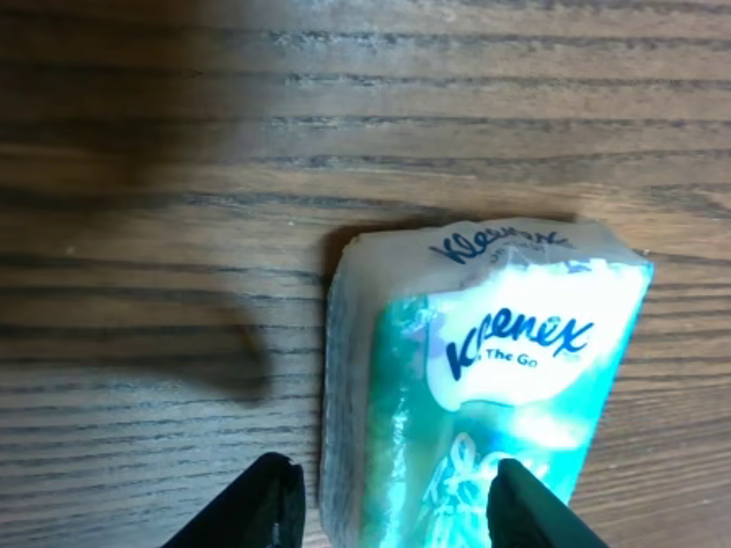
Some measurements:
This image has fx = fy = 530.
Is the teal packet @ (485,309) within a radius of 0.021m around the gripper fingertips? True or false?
false
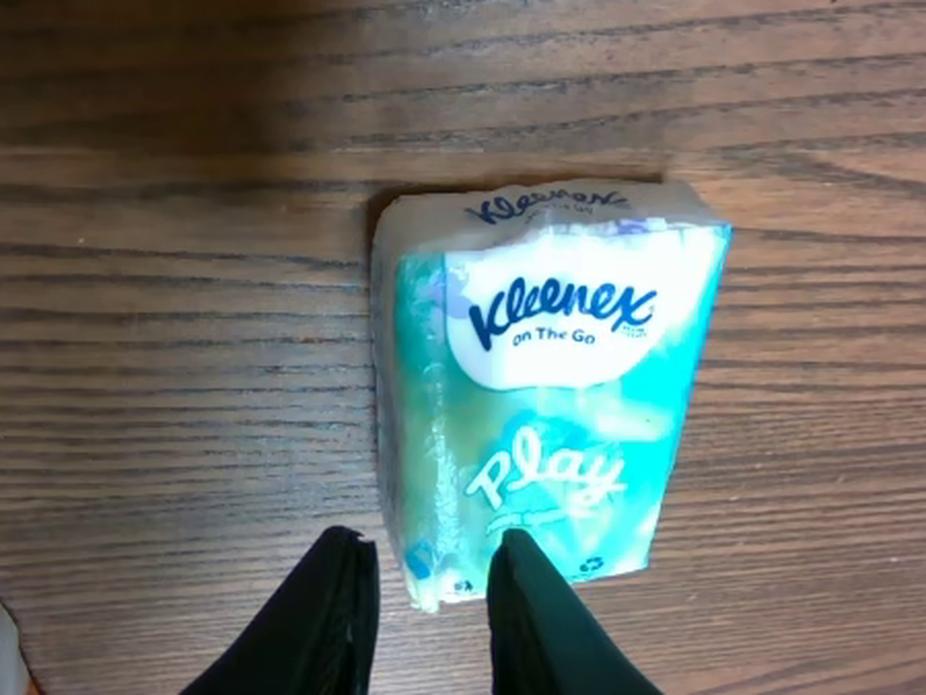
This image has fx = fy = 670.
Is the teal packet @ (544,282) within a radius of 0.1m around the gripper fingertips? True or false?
true
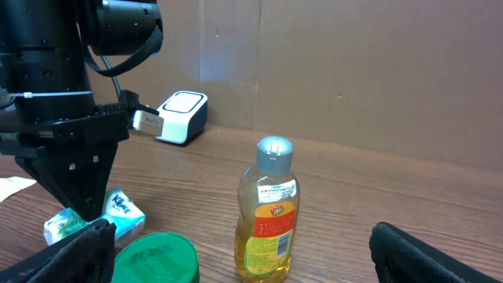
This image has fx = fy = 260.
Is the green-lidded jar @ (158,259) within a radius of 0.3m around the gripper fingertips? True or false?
true
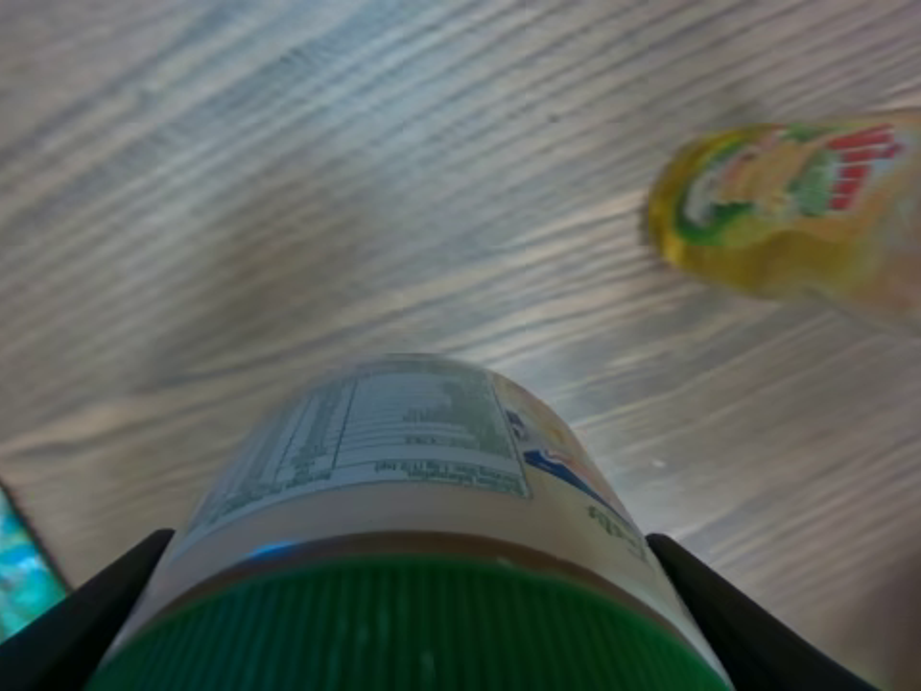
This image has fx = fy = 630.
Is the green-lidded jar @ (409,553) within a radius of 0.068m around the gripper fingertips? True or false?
true
